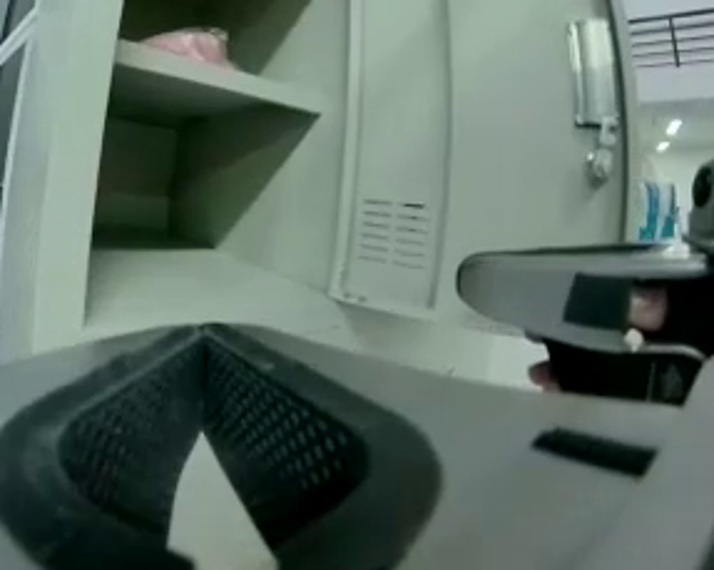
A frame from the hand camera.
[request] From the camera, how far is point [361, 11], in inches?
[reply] approximately 13.2 in
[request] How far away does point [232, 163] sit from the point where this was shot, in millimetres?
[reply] approximately 497 mm
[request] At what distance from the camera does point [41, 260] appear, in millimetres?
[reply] approximately 163 mm
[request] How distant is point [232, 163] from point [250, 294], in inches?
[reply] approximately 9.3 in
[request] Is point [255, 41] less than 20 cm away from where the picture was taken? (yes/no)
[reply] no
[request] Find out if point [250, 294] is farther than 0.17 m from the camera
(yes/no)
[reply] yes
